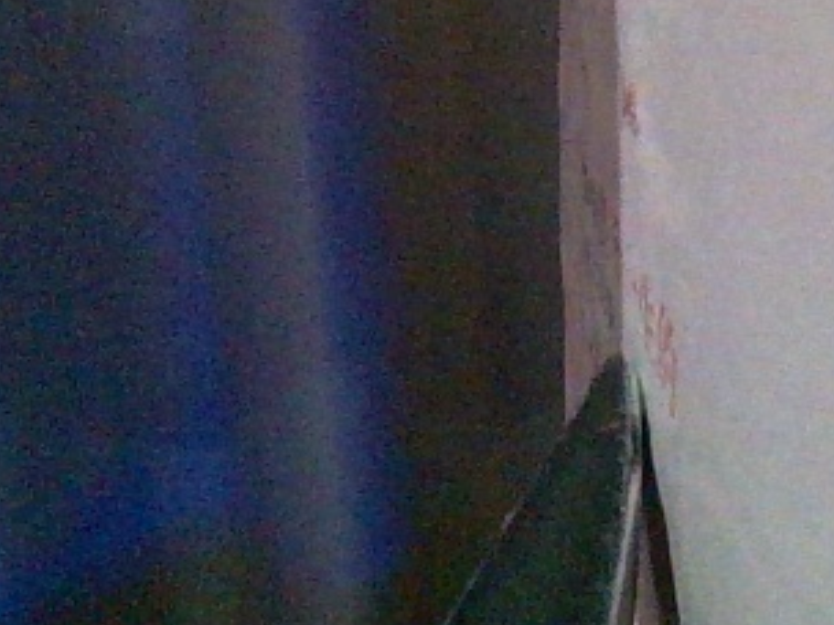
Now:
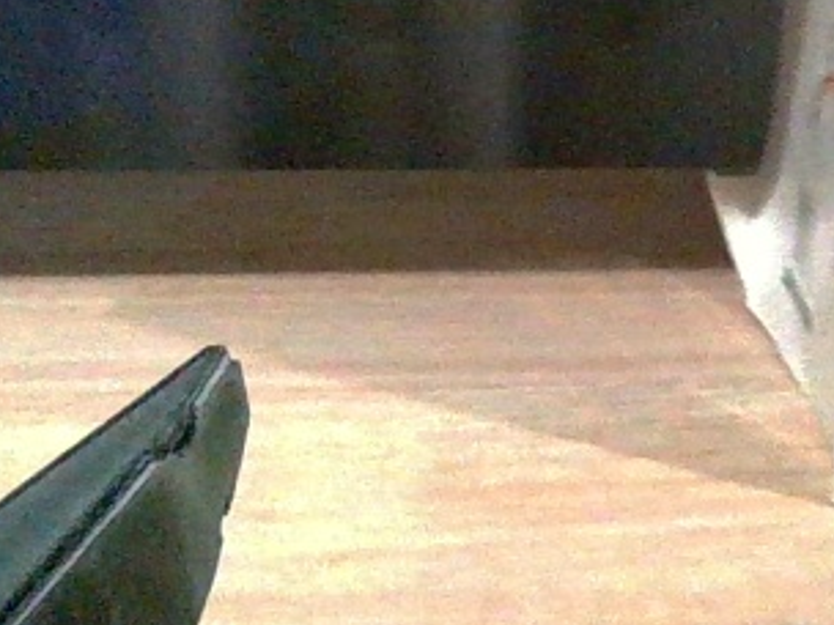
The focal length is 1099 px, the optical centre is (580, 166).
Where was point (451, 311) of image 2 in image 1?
out of view
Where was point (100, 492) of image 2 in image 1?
on the gripper
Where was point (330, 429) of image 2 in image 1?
out of view
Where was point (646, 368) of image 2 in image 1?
out of view
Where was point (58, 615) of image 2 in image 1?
on the gripper
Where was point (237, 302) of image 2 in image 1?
out of view
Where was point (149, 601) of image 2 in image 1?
on the gripper
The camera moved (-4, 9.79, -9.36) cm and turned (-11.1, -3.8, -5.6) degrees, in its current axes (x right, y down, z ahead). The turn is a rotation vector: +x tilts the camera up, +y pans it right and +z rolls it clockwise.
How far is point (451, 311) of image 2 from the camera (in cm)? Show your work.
Match in image 1: out of view, so can't triangulate
Estimated depth ≈ 30.4 cm
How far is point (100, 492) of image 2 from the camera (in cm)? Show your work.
Match in image 1: it moves with the camera, so can't triangulate
Estimated depth ≈ 7.9 cm
